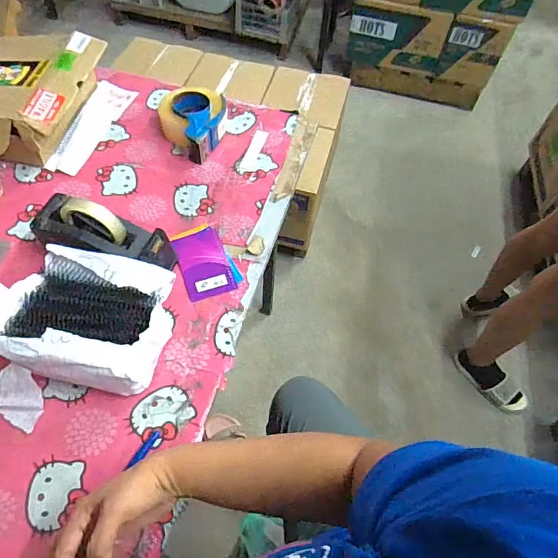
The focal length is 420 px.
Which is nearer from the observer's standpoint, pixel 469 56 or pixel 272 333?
pixel 272 333

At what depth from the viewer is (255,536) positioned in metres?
0.985

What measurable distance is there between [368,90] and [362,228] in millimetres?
779

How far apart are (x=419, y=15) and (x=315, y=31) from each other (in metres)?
0.502

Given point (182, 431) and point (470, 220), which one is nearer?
point (182, 431)

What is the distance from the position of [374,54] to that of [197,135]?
4.814 ft

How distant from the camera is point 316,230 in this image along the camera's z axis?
1602 millimetres

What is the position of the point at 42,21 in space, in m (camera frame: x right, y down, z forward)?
(-1.235, -1.346, 2.207)

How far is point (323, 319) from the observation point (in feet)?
4.797

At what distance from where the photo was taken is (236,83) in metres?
1.532

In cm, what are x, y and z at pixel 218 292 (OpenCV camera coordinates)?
(-10.0, 2.2, 69.7)

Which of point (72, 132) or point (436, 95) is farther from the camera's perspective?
point (436, 95)

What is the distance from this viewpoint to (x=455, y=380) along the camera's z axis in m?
1.377

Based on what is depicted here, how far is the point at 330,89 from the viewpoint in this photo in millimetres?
1448

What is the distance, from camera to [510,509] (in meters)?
0.189

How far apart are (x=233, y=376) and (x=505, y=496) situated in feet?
3.959

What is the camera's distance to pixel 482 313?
1440 mm

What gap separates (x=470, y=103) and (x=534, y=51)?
65.5cm

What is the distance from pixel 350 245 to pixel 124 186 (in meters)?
0.970

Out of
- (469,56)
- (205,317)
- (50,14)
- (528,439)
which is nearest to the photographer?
(205,317)

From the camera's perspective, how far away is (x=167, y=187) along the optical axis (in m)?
0.809

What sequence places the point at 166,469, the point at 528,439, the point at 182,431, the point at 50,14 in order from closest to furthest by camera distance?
the point at 166,469 → the point at 182,431 → the point at 528,439 → the point at 50,14

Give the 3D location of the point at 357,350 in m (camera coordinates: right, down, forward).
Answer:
(0.265, 0.240, 1.421)
